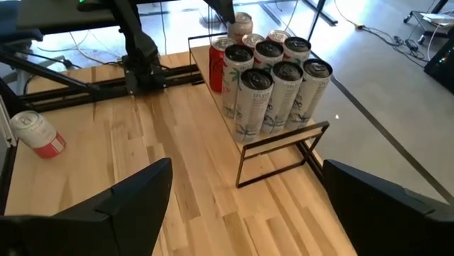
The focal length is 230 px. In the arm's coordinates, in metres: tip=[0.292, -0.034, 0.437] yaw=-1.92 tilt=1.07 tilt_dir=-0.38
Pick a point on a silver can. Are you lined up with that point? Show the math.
Silver can: pixel (317, 68)
Spot straight below the gripper: below the picture
Gap right in the picture: about 0.152 m
Gap up in the picture: about 0.297 m
Picture right, in the arm's axes = (cos(yaw), sin(yaw)) = (cos(-1.92), sin(-1.92)) = (-0.342, -0.940)
Picture up, in the arm's axes = (-sin(yaw), cos(yaw)) = (0.940, -0.342)
Move = gap right * picture right + gap up * picture up = 0.152 * (-0.342, -0.940) + 0.297 * (0.940, -0.342) = (0.227, -0.244) m
New position = tip + move = (0.292, -0.034) + (0.227, -0.244) = (0.519, -0.278) m
Distance to move = sqrt(0.227^2 + (-0.244)^2) = 0.333 m
Lined up (within 0.02 m)? 0.333 >= 0.02, so no
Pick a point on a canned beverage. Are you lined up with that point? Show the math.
Canned beverage: pixel (256, 82)
Spot straight below the gripper: below the picture
Gap right in the picture: about 0.037 m
Gap up in the picture: about 0.246 m
Picture right, in the arm's axes = (cos(yaw), sin(yaw)) = (cos(-1.92), sin(-1.92)) = (-0.342, -0.940)
Picture up, in the arm's axes = (-sin(yaw), cos(yaw)) = (0.940, -0.342)
Move = gap right * picture right + gap up * picture up = 0.037 * (-0.342, -0.940) + 0.246 * (0.940, -0.342) = (0.219, -0.119) m
New position = tip + move = (0.292, -0.034) + (0.219, -0.119) = (0.511, -0.153) m
Distance to move = sqrt(0.219^2 + (-0.119)^2) = 0.249 m
Lined up (within 0.02 m)? 0.249 >= 0.02, so no
